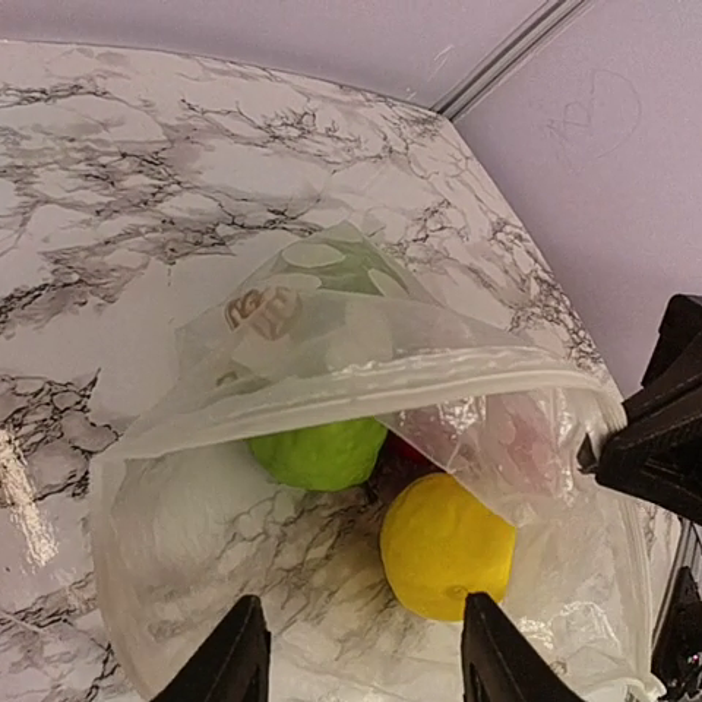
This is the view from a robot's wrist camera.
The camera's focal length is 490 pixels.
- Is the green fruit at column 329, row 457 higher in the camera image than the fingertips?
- Yes
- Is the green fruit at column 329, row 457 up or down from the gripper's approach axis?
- Down
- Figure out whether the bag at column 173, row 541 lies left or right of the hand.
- Left
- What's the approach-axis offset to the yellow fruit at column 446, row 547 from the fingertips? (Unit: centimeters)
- About 9.5cm
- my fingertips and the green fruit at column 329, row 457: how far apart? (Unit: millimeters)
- About 117mm
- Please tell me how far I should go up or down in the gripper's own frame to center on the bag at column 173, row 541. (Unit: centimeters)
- Down by 6.5cm
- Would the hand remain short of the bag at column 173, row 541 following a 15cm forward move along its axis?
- No
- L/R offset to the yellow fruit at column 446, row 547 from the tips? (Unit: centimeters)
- Right by 3.8cm
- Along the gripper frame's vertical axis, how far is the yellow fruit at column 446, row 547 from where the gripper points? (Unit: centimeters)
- Down by 7.9cm
